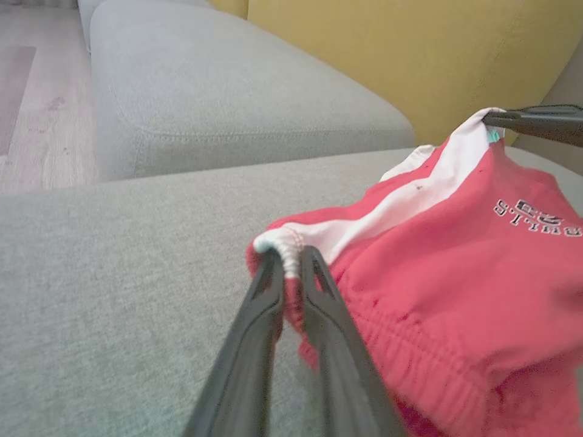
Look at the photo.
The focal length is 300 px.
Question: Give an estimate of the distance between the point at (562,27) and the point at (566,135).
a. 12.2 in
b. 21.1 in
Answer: b. 21.1 in

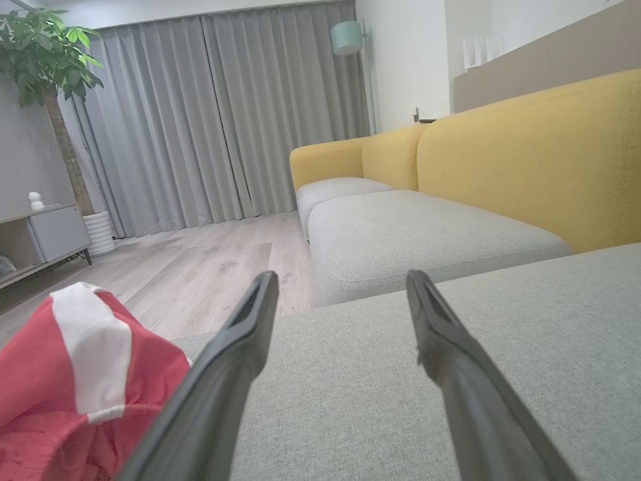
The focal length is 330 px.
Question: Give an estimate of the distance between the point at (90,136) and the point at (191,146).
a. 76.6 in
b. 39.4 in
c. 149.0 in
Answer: b. 39.4 in

